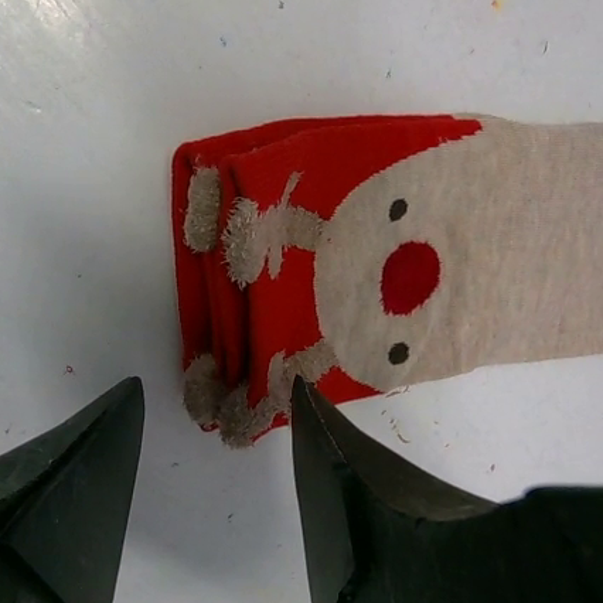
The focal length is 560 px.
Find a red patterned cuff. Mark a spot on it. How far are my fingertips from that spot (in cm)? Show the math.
Where the fingertips would meet: at (215, 394), depth ≈ 14.9 cm
Red patterned cuff: at (266, 173), depth ≈ 12.4 cm
Ahead = object depth − fingertip depth = 12.4 − 14.9 = -2.5 cm
Right of the fingertips ≈ 1.2 cm
Down from the fingertips ≈ -5.2 cm
Distance = √(ahead² + right² + down²) = √((-2.5)² + 1.2² + (-5.2)²) = 5.9 cm
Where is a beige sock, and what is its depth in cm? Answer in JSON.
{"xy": [535, 258], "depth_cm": 18.2}
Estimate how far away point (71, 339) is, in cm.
14.7
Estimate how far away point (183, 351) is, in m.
0.151
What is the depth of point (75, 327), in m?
0.146
